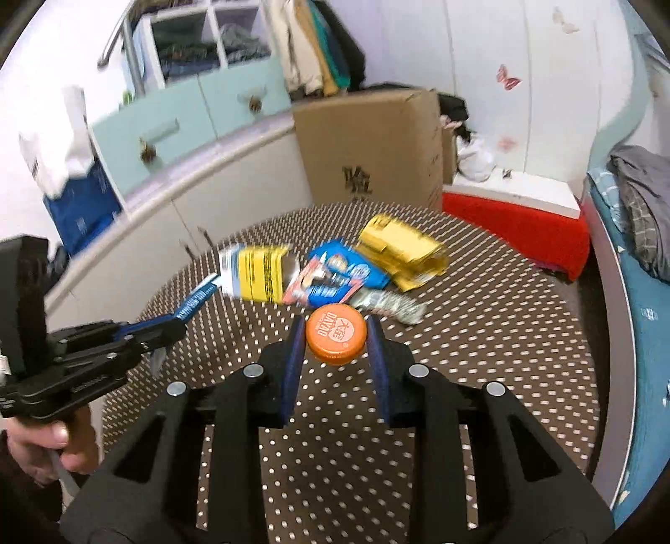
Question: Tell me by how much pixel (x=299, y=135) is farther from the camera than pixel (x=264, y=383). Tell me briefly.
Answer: Approximately 777 mm.

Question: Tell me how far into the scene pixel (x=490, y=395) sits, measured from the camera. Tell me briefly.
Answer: 62 mm, roughly.

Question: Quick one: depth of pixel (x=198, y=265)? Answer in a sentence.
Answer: It's 386 mm away.

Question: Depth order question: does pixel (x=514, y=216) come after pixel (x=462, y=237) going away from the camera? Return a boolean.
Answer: true

